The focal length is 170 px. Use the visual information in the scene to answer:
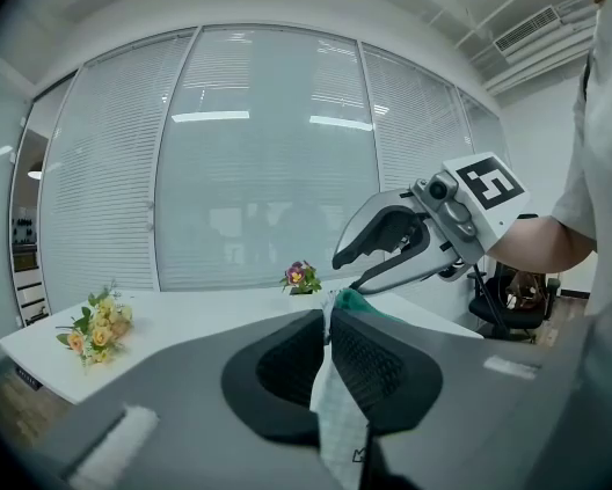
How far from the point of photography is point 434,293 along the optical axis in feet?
3.18

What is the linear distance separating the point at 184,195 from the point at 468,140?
2017 millimetres

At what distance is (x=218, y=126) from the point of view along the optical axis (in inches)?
26.11

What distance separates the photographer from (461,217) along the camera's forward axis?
0.402 feet

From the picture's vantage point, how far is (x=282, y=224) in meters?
0.75

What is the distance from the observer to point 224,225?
2.351 feet

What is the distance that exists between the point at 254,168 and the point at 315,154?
28.7cm

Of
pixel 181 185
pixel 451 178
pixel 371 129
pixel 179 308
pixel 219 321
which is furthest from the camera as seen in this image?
pixel 371 129

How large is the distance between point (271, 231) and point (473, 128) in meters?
1.94

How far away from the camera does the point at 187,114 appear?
2.067 feet

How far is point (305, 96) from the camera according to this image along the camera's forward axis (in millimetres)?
705

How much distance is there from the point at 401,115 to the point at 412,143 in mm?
198

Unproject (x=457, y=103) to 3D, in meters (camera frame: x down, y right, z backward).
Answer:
(-1.238, 1.316, -0.896)

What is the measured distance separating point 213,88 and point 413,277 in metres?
1.10

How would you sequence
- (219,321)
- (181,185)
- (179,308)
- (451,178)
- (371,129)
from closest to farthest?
1. (451,178)
2. (219,321)
3. (179,308)
4. (181,185)
5. (371,129)

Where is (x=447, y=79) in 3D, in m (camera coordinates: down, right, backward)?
(-1.499, 1.259, -0.847)

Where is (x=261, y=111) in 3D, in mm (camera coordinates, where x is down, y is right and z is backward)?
(-618, -229, -683)

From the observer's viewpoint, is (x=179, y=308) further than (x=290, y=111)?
No

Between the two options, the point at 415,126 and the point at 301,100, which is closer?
the point at 301,100

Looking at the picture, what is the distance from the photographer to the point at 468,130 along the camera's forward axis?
93.1cm

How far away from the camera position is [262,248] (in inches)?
29.53

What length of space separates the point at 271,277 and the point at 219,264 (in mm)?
230
